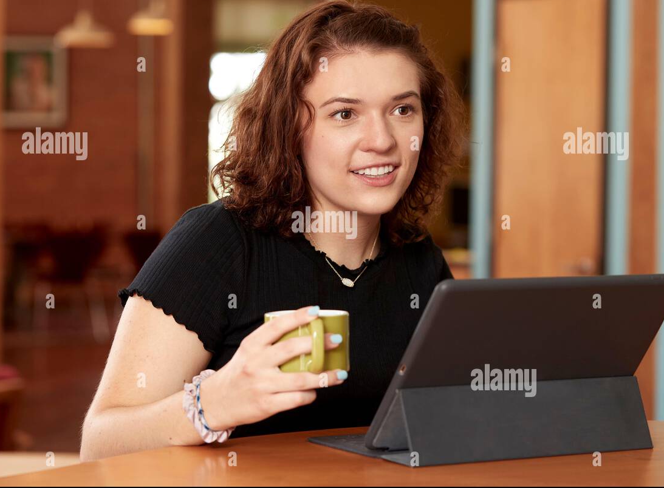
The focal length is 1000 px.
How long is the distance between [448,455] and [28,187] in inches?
442

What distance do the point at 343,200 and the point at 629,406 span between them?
64 centimetres

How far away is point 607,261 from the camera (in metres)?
4.95

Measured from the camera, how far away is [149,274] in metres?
1.76

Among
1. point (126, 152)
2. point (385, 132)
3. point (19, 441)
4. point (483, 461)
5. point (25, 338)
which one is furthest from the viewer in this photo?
point (126, 152)

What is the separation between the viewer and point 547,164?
524cm

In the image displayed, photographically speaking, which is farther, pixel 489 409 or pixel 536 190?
pixel 536 190

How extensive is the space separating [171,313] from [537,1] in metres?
4.05

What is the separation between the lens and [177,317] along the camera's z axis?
5.69ft

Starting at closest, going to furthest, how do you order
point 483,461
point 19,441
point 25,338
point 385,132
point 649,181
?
point 483,461
point 385,132
point 19,441
point 649,181
point 25,338

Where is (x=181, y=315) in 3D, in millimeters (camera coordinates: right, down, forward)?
(-261, 125, 1739)

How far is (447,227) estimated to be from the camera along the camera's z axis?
34.6 ft

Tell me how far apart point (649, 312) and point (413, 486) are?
1.56 feet

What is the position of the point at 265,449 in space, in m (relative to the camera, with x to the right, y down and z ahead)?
(-0.10, 0.32, 1.55)

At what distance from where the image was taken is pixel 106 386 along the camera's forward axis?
1.70 m

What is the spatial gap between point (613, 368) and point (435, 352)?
0.37m

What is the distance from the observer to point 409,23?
2.12 m

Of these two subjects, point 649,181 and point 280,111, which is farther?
point 649,181

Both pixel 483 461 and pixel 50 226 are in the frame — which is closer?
pixel 483 461

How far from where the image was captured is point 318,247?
202cm

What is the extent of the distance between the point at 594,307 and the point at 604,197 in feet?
12.0

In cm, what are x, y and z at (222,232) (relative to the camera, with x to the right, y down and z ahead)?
(-21, -2, 188)

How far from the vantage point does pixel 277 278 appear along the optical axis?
1937 millimetres
